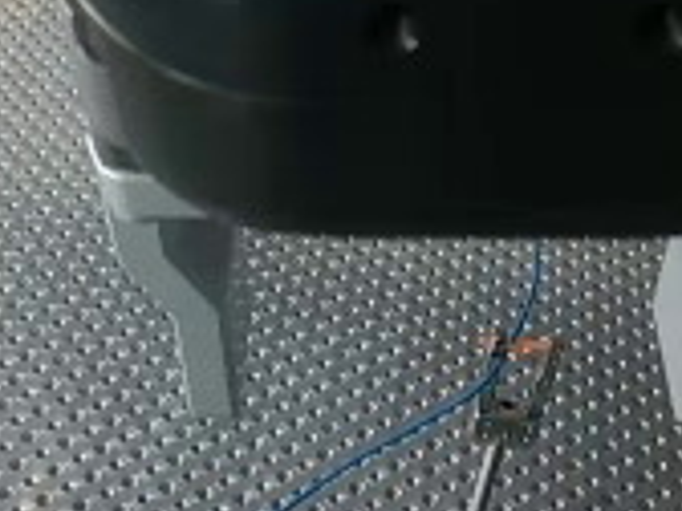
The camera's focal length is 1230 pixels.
Checking: how far is point column 517, row 245 from my camera right now?
Answer: 0.836 m
What is the distance between the camera and point column 107, row 334?
Answer: 0.733 m
Tell me how far it is between point column 635, row 431 and point column 107, row 334.
Answer: 0.316 m
